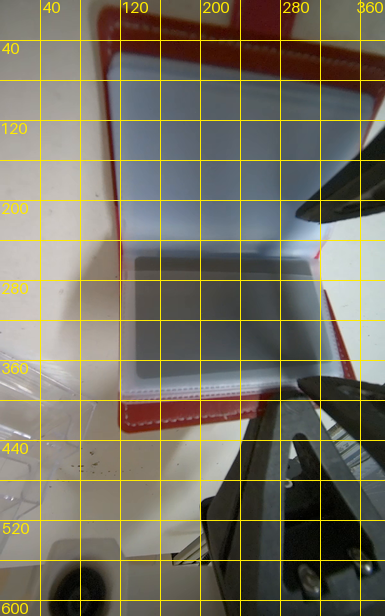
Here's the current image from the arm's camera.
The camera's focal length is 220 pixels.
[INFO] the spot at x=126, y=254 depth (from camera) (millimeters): 100
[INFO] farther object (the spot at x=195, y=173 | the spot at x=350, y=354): spot at x=350, y=354
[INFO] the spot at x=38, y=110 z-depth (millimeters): 77
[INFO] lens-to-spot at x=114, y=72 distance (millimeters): 71
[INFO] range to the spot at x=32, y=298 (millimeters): 110
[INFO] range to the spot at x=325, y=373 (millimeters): 92
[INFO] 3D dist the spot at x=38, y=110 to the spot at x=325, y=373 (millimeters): 145
